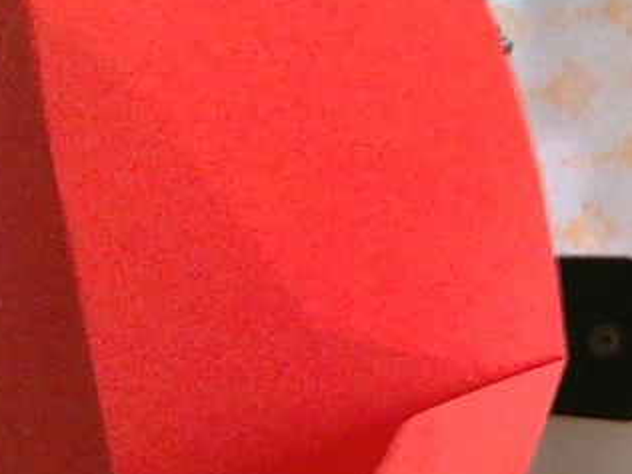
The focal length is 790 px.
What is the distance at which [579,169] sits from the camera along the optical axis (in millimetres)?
743

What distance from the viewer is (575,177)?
0.743m

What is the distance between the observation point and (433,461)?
0.101 m

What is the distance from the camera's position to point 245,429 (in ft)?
0.273

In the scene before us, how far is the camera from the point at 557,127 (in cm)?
75.6

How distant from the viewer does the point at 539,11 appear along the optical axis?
78.1 cm

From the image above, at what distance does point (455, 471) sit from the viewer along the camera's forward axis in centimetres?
10.6

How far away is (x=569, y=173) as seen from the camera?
2.444 ft

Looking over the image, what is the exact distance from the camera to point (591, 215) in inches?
28.85
